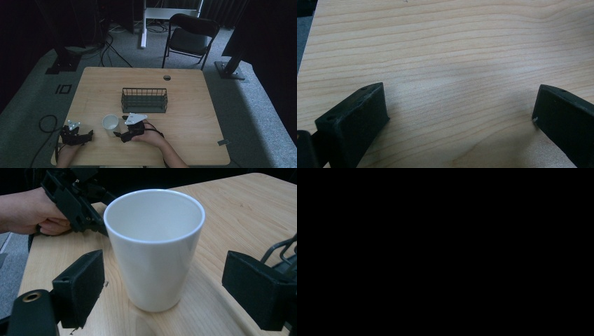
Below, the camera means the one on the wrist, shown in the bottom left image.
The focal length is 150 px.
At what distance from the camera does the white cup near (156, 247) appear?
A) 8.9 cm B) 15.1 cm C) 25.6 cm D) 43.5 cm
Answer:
A)
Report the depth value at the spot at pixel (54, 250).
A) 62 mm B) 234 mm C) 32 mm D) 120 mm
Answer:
B)
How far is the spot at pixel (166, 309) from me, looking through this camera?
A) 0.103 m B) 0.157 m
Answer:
B)
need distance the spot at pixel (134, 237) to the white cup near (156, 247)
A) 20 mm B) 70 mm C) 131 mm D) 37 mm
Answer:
B)
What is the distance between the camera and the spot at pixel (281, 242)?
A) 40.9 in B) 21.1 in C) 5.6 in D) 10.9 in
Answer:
C)
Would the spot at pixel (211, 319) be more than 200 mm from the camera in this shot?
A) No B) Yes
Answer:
A)
